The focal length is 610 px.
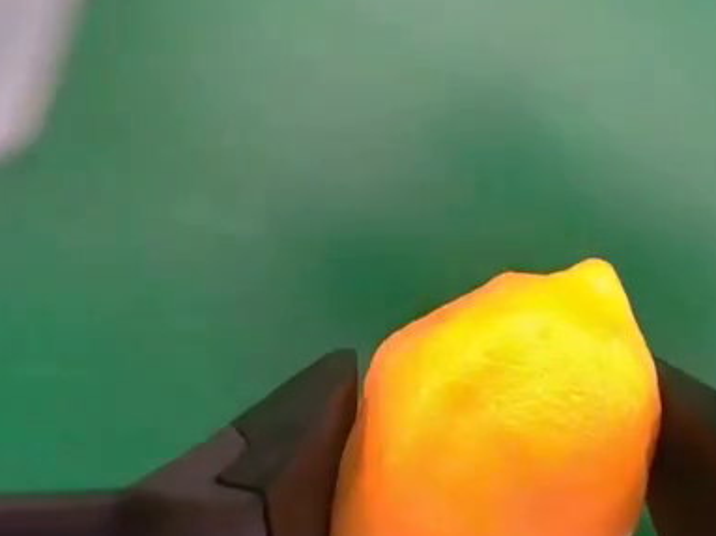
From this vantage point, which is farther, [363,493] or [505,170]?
[505,170]

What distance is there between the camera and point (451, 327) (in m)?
0.086

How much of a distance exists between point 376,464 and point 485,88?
0.271ft

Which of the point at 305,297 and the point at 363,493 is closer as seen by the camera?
the point at 363,493

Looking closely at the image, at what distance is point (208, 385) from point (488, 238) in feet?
0.254

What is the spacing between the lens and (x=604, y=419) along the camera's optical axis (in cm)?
7.7

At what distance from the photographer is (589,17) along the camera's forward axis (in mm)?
120

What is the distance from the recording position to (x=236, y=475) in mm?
65

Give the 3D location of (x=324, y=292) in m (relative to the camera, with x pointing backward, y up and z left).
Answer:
(-0.144, -0.006, 0.007)

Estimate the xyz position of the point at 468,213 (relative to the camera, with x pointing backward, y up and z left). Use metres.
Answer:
(-0.133, 0.012, -0.025)

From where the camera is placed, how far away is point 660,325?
0.128 meters

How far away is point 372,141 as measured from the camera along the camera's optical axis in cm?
13.5

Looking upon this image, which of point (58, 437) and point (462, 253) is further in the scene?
point (58, 437)

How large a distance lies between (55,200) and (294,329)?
64 millimetres

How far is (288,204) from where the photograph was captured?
0.142m

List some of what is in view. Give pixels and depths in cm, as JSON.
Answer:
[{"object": "yellow lemon", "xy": [500, 430], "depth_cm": 7.7}]

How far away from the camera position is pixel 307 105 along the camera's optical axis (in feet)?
0.449
